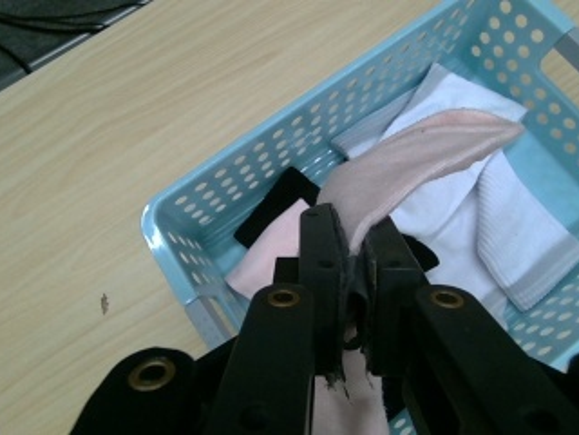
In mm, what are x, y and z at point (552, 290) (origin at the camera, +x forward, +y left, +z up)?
(275, -192, -53)

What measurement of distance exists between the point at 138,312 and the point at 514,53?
34.4 centimetres

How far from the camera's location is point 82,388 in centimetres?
30.0

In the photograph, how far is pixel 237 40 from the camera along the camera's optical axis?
354 millimetres

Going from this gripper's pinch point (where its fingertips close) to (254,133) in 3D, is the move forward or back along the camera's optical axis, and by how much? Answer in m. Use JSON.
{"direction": "forward", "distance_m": 0.130}

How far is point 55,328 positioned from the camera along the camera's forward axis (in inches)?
12.25

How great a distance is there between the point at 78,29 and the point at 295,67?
3.542 feet

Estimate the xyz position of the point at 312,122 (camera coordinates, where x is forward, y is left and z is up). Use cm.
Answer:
(27.2, -1.6, 6.6)

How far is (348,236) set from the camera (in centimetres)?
10.1

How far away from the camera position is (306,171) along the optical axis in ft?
1.044

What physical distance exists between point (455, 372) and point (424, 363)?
0.049ft

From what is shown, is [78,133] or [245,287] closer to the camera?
[245,287]

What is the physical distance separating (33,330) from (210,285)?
165 millimetres

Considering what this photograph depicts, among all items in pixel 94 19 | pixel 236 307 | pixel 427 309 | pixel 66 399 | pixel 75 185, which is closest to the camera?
pixel 427 309

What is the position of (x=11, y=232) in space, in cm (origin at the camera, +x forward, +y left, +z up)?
(33.1, 22.8, -1.3)

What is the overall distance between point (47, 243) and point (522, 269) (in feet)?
1.212

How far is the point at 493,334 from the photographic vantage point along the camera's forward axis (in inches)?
2.40

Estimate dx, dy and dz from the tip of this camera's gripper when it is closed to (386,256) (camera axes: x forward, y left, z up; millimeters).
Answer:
(-28, -6, -1)

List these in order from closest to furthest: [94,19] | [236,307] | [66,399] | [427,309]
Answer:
[427,309], [236,307], [66,399], [94,19]

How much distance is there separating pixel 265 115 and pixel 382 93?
0.100m

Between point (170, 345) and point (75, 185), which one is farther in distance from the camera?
point (75, 185)

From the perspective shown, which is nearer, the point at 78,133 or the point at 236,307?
the point at 236,307

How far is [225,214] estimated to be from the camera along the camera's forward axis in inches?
12.17

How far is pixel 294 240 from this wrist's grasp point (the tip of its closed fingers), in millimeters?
175

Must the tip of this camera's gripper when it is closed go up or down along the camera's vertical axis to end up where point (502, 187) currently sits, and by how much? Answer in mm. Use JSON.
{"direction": "up", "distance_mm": 30}

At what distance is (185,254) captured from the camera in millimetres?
252

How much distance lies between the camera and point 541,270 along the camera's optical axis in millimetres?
277
